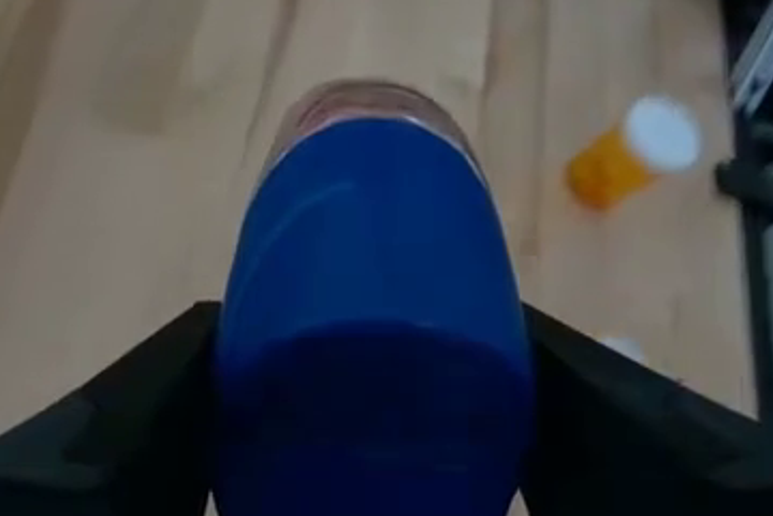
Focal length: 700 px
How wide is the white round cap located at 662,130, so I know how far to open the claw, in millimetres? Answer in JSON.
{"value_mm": 46}
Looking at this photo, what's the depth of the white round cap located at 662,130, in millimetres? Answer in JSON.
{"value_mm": 392}
